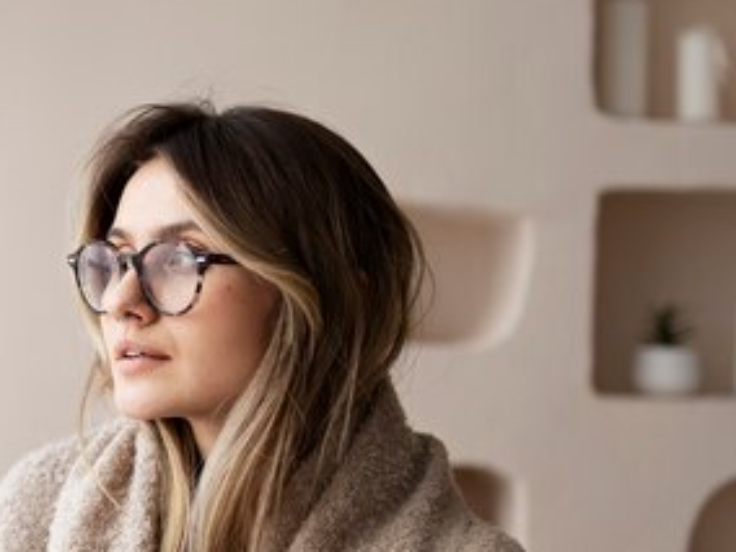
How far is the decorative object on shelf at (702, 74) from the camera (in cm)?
241.4
